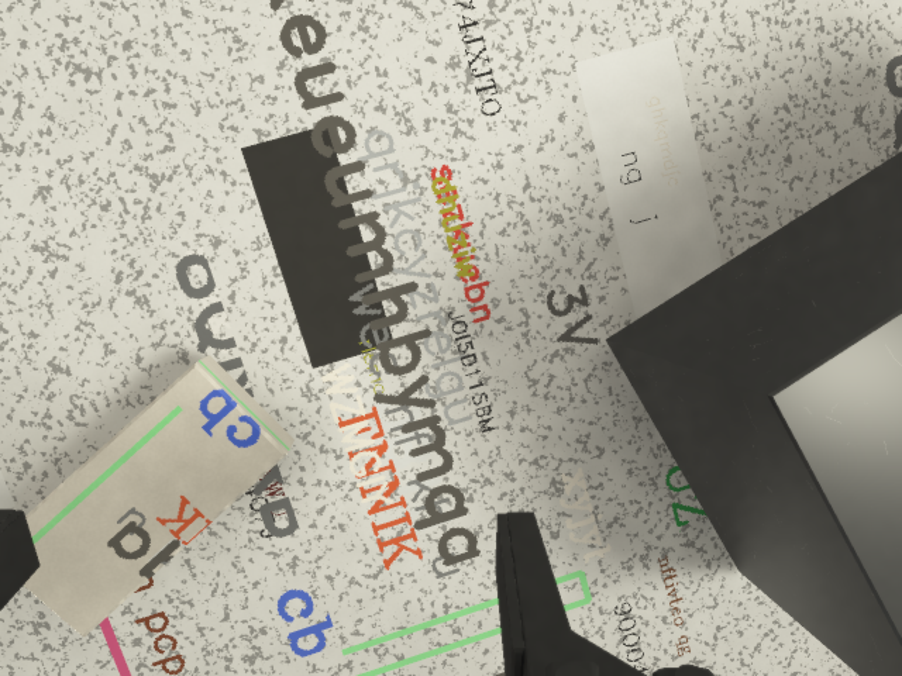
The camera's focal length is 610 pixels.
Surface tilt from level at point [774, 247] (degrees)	90 degrees
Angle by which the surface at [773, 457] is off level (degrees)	90 degrees
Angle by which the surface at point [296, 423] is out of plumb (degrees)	90 degrees
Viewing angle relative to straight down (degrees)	9 degrees
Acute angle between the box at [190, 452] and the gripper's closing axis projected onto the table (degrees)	42 degrees
